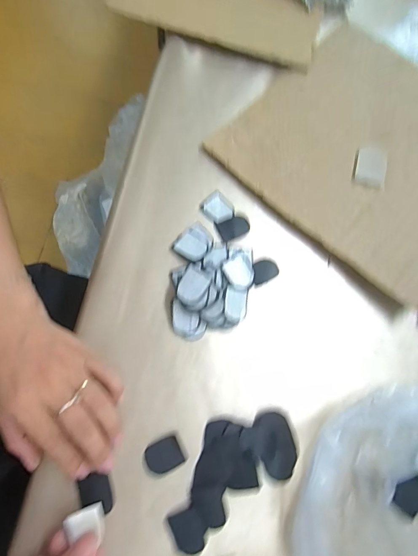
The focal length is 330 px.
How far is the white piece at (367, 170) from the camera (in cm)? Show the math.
Opposite edges: (369, 146), (369, 187)
Actual size ≈ 4.7 cm
Apparent size = 187 − 146 = 41 px
Distance from the camera = focal length × actual size / apparent size = 330 × 4.7 / 41 = 37.8 cm
